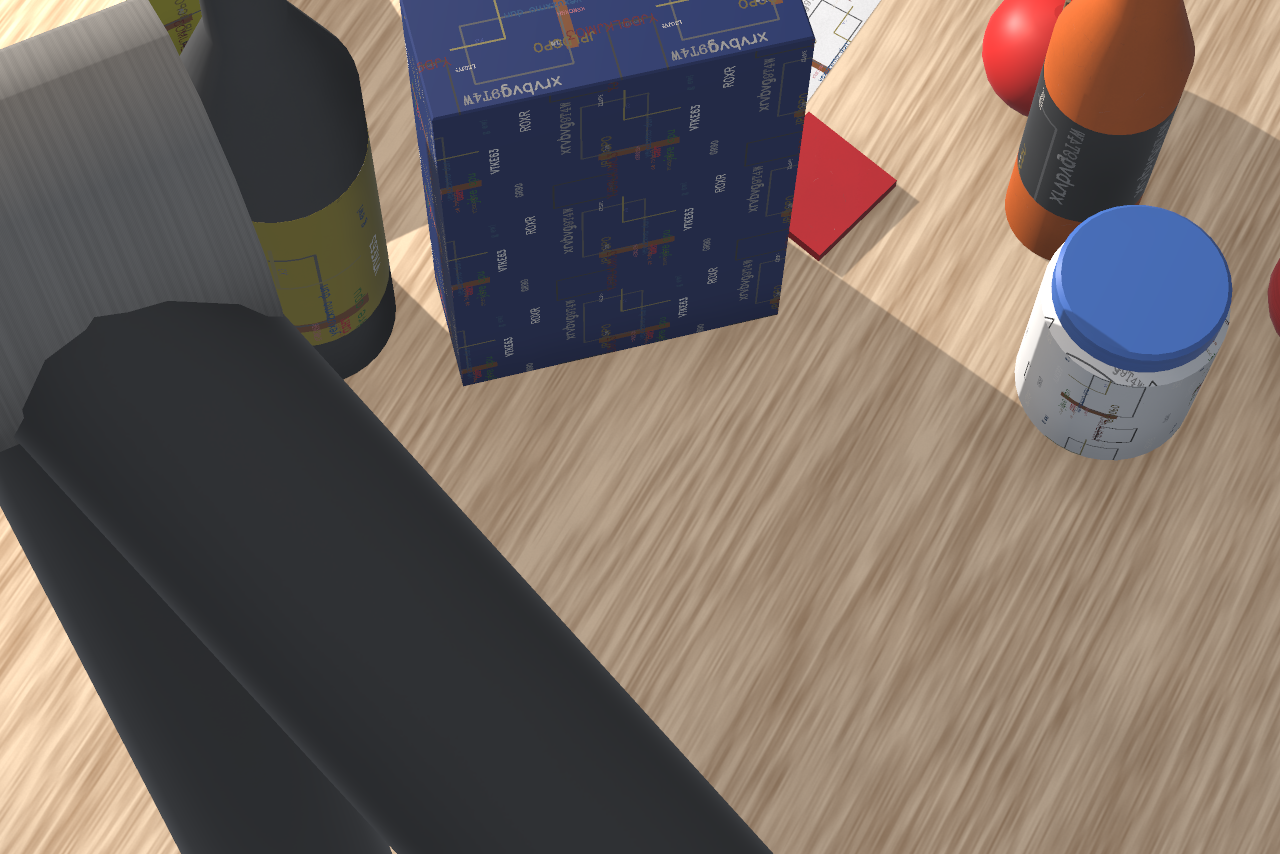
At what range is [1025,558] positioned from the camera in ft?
3.639

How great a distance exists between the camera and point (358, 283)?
3.535 ft

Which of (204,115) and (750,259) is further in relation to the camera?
(750,259)

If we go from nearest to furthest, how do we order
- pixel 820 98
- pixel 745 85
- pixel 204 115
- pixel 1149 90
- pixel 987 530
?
pixel 204 115
pixel 745 85
pixel 1149 90
pixel 987 530
pixel 820 98

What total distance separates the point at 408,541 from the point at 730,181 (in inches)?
22.66

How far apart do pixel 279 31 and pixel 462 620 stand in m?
0.503

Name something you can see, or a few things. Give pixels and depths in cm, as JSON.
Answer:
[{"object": "tile", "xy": [832, 188], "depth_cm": 118.0}, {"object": "jar", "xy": [1123, 332], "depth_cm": 104.2}]

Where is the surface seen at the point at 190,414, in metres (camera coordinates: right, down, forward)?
(-0.083, -0.002, 0.467)

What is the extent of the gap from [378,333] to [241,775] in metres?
0.519

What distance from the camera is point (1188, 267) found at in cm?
105.5

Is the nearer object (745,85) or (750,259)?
(745,85)

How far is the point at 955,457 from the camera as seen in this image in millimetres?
1129

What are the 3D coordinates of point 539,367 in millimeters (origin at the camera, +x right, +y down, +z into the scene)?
(-46, -27, 1143)

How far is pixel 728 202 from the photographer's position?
1.049 meters

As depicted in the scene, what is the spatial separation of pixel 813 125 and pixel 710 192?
0.564 ft

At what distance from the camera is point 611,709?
0.487 metres

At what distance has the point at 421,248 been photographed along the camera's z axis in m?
1.170

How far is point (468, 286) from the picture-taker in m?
1.056
